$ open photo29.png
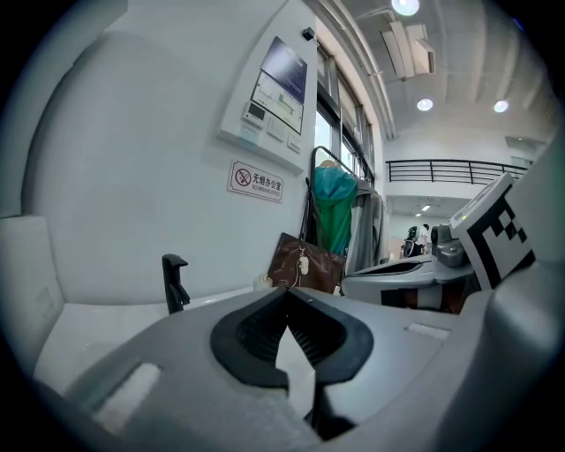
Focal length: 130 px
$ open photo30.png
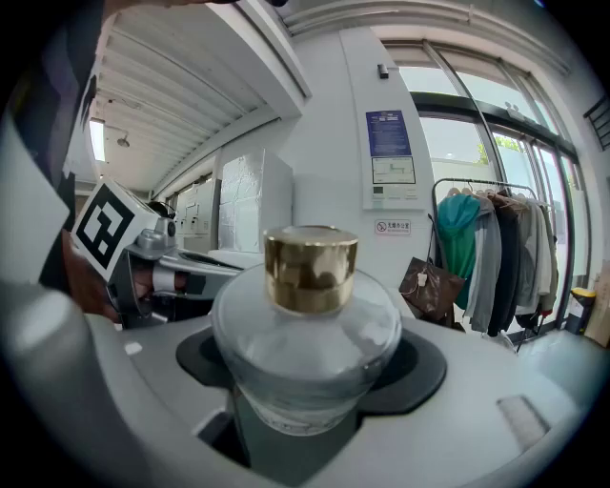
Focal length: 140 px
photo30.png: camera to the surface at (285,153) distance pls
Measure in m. The depth is 1.240 m.
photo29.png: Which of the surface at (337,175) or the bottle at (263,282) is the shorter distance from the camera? Looks like the bottle at (263,282).
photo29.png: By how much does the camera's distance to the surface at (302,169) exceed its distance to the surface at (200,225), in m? 0.238 m more distance.
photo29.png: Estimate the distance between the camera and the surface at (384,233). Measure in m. I'd estimate 0.934 m.
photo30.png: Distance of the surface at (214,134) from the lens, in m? Its depth is about 1.668 m.
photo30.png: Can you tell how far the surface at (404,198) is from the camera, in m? Approximately 0.816 m.
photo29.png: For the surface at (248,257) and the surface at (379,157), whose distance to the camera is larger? The surface at (379,157) is further away.
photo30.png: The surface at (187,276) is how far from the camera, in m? Depth: 0.114 m.
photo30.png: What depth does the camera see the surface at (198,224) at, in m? Around 1.068 m.
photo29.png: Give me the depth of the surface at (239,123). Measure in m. Roughly 0.372 m from the viewpoint.
